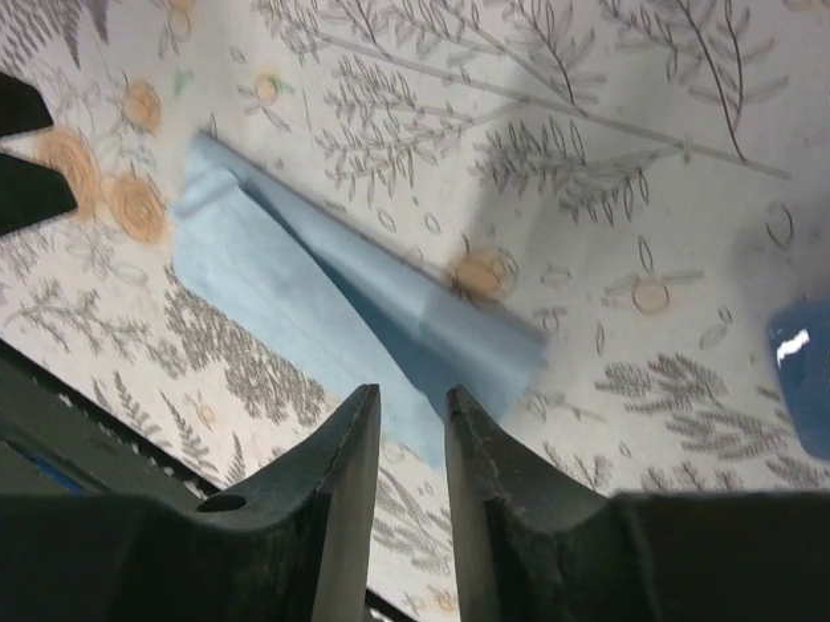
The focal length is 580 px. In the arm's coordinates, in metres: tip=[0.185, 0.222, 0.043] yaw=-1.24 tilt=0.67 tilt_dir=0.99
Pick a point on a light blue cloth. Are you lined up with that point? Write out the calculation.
Light blue cloth: pixel (340, 308)
Where the gripper would land if lowered straight down: (465, 343)
Gap right in the image: about -0.047 m
Gap up in the image: about 0.005 m
Image right, in the arm's axes = (cos(yaw), sin(yaw)) = (cos(-1.24), sin(-1.24)) = (0.325, -0.946)
Image up, in the arm's axes = (-sin(yaw), cos(yaw)) = (0.946, 0.325)
Move = gap right * image right + gap up * image up = -0.047 * (0.325, -0.946) + 0.005 * (0.946, 0.325) = (-0.011, 0.046) m
Goal = tip + move = (0.185, 0.222) + (-0.011, 0.046) = (0.174, 0.268) m
Distance to move = sqrt((-0.011)^2 + 0.046^2) = 0.047 m
Lined up (within 0.02 m)? 0.047 >= 0.02, so no
